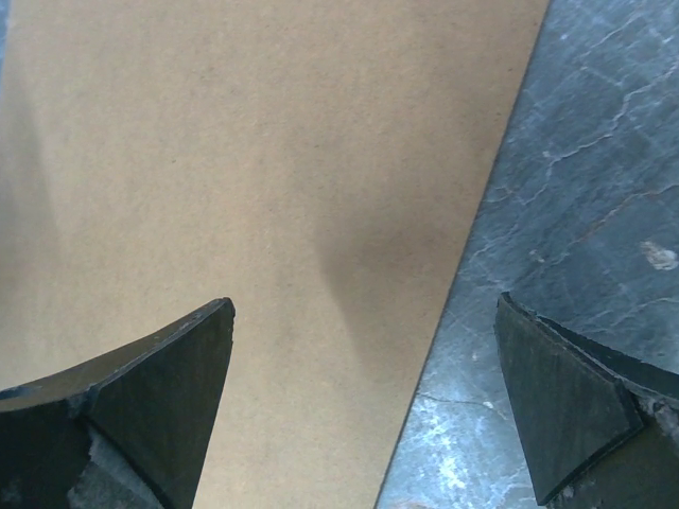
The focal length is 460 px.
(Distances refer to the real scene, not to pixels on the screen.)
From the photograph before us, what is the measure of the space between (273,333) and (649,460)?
152 mm

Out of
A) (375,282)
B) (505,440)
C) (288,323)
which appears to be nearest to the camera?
(505,440)

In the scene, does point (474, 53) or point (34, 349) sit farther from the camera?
point (34, 349)

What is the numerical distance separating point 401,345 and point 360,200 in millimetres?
56

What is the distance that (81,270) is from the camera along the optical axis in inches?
10.31

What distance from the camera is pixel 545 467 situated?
104 millimetres

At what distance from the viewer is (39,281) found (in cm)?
28.2

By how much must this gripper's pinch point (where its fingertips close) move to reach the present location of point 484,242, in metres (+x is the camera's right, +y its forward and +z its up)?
(0.041, 0.003, 0.021)

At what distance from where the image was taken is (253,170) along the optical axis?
0.200 metres

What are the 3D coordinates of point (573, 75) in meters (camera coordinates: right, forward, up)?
(0.073, 0.137, 0.055)

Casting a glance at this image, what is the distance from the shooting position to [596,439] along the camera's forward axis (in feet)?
0.264

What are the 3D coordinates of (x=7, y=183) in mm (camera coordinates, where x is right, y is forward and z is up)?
(-205, 296, 44)

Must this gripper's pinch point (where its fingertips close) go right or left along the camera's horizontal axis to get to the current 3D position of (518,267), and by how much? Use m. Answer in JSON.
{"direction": "right", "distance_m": 0.051}

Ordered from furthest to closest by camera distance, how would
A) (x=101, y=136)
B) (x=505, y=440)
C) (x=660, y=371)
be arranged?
1. (x=101, y=136)
2. (x=505, y=440)
3. (x=660, y=371)

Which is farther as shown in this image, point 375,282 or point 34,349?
point 34,349

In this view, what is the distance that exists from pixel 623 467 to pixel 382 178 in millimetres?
121

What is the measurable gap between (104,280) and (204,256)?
0.075 metres

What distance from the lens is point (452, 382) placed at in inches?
6.27

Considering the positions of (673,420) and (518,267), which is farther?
(518,267)

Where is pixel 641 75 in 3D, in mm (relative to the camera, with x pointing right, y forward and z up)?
(89, 128, 53)

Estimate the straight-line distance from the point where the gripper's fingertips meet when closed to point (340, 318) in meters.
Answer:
0.034

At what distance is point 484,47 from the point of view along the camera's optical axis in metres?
0.150

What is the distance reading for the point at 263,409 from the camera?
0.661 ft

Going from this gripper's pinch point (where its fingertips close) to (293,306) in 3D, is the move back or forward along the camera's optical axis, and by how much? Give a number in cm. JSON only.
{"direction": "forward", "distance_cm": 4.2}

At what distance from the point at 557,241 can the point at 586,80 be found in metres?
0.050

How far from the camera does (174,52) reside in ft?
0.724
